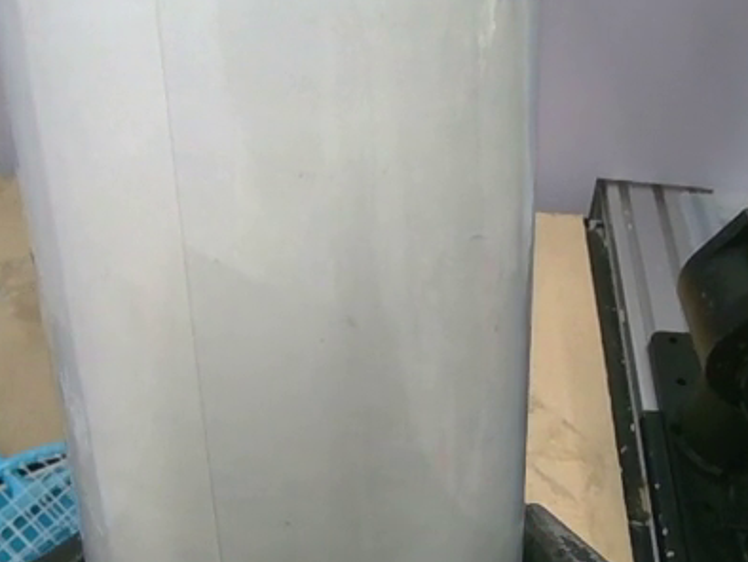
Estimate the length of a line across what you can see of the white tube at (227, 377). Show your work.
Real span ≈ 5.1 cm
Edge pixels: (61, 377), (526, 377)
Apparent span = 526 - 61 = 465 px
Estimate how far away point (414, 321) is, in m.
0.079
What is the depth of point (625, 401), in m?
0.541
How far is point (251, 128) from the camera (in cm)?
6.9
